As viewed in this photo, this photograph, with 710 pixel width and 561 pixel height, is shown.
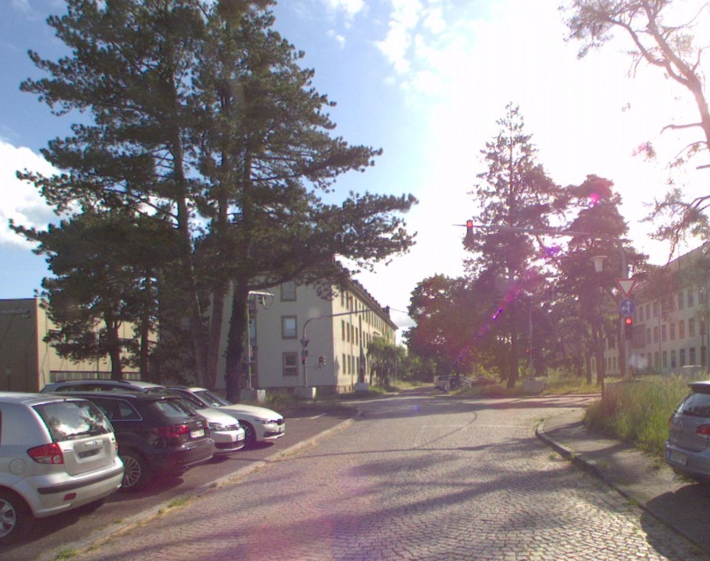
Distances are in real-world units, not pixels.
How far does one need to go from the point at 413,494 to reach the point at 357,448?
5.42 metres

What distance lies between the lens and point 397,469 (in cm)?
920

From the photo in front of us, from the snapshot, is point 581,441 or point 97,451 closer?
point 97,451

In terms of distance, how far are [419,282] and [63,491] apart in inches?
2321

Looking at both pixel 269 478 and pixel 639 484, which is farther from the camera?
pixel 269 478

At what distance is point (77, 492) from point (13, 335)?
202 ft

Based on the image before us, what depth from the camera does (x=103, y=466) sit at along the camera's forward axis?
697 centimetres

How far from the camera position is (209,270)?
2325cm

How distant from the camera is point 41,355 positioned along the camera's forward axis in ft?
199

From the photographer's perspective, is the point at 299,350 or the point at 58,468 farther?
the point at 299,350

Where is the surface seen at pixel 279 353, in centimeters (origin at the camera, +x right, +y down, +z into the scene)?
(-682, 688, 5618)

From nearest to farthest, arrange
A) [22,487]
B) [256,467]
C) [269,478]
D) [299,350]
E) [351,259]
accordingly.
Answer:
[22,487] < [269,478] < [256,467] < [351,259] < [299,350]

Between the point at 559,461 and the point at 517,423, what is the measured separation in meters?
8.49

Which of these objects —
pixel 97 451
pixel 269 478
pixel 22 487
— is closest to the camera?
pixel 22 487

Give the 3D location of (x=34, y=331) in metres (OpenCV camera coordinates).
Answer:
(-29.92, 5.19, 60.53)

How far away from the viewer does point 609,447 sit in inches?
398

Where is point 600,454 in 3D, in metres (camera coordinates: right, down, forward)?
(4.32, 2.95, 9.29)

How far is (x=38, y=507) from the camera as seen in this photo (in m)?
6.01

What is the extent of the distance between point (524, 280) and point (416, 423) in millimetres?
30564

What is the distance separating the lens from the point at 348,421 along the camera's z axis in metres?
21.5

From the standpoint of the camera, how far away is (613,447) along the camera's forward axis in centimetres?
1007

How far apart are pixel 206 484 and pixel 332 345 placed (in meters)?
46.3

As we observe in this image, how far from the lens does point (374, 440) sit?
14119 mm
